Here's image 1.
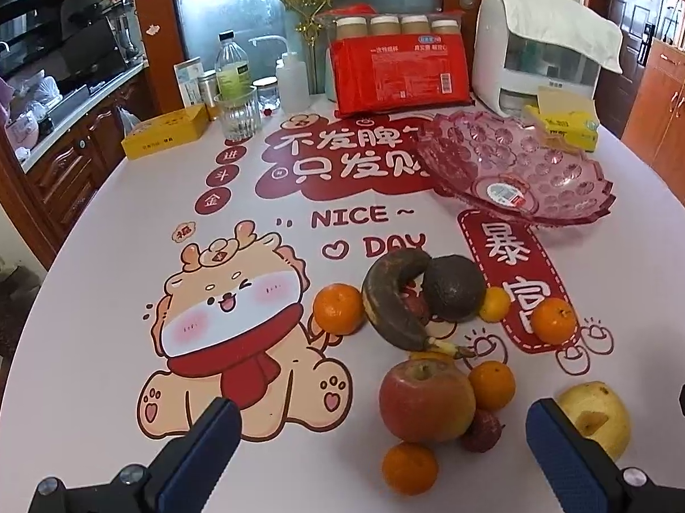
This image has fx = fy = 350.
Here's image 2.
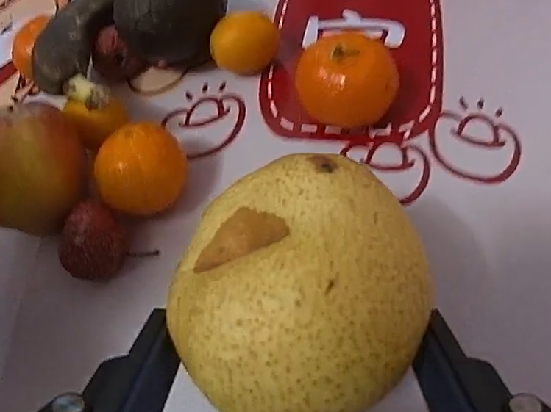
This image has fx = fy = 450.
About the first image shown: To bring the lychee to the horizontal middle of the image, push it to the left.
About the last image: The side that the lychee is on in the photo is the left.
